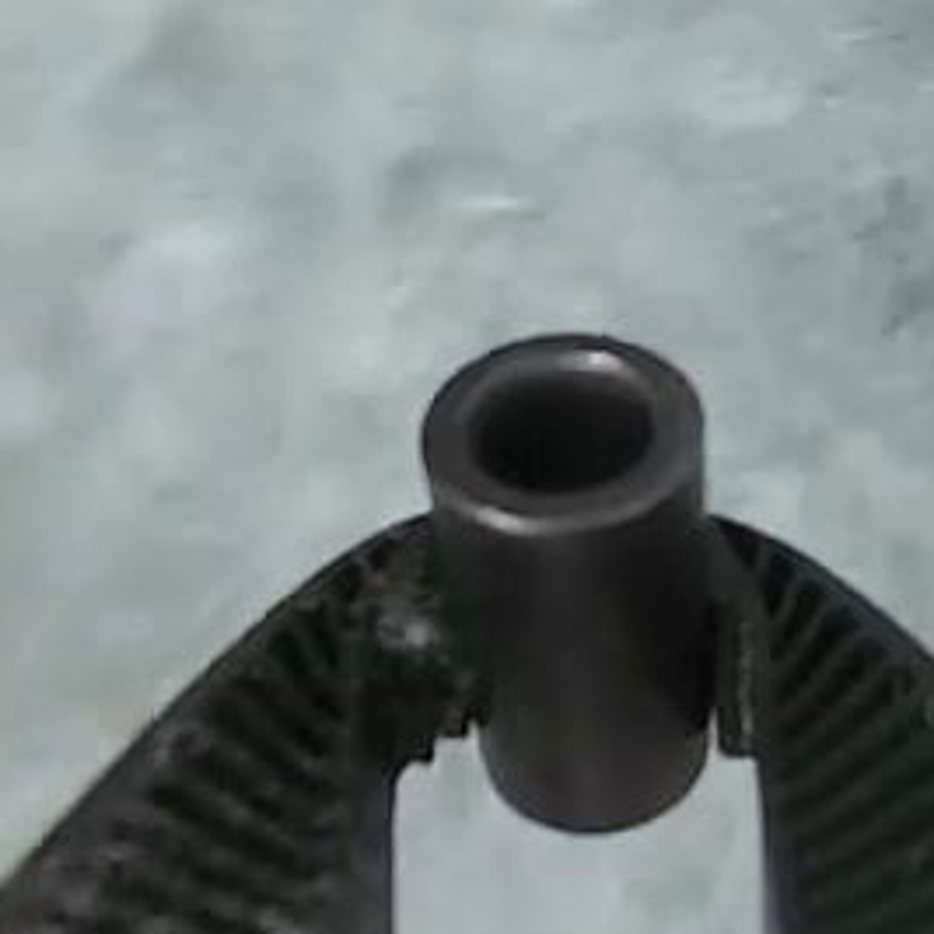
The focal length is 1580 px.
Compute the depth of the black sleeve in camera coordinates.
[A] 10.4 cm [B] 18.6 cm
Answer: A
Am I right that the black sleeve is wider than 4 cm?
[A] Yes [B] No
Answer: B
